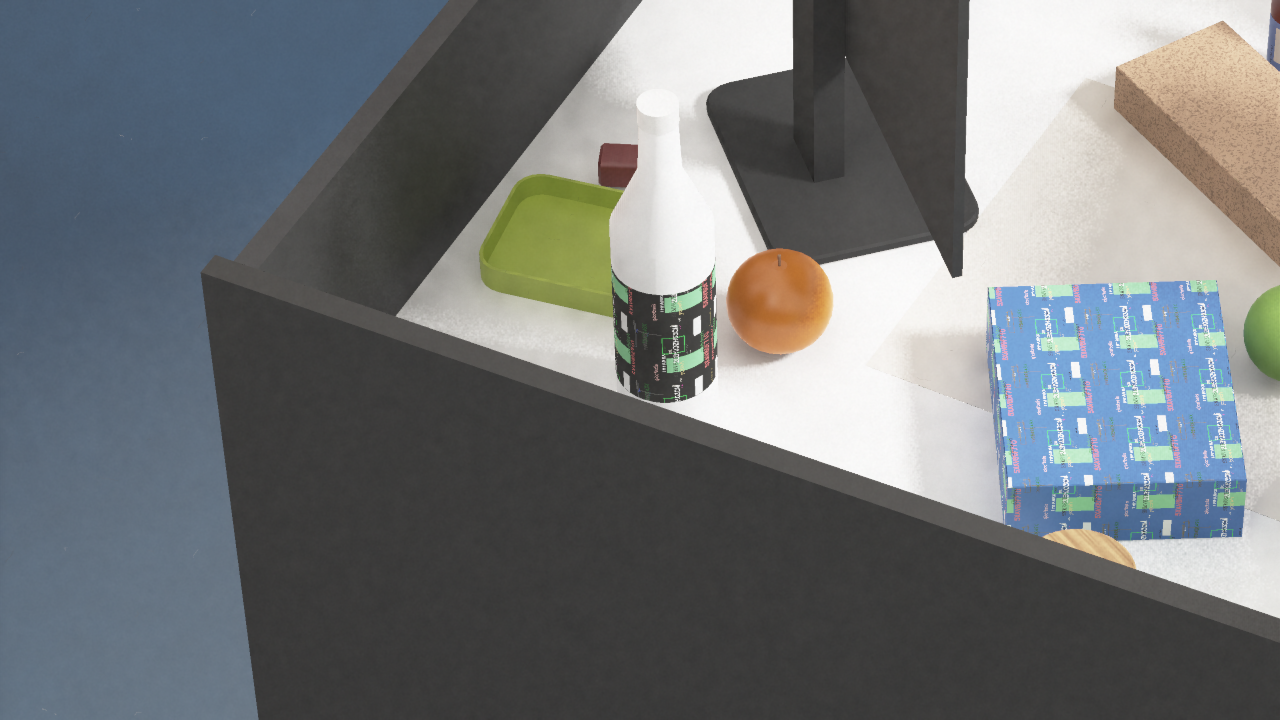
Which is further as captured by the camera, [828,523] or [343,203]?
[343,203]

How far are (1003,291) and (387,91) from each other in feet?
1.586

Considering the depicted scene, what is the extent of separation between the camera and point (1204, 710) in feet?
10.211

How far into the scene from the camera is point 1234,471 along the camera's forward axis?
3.370 metres

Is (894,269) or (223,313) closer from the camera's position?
(223,313)

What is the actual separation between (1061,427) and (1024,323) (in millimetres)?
111

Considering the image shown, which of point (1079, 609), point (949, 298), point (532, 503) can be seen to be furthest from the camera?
point (949, 298)

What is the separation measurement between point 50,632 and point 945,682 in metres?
1.516

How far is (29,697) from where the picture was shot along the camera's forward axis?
446.3 cm

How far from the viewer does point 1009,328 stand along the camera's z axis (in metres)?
3.482

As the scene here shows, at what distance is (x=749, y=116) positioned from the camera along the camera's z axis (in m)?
3.736

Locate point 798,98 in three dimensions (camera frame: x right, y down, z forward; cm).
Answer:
(12.4, -20.4, 366.9)

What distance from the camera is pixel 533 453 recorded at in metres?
3.271

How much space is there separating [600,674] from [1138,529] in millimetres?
404

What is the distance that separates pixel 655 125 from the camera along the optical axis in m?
3.306

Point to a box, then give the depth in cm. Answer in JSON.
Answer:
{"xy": [1115, 410], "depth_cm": 341.7}

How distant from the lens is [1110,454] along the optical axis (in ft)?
11.107

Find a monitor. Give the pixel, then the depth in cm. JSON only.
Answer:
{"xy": [835, 142], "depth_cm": 365.5}

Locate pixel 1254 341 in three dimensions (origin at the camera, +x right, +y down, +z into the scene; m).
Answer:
(0.457, -0.014, 3.488)
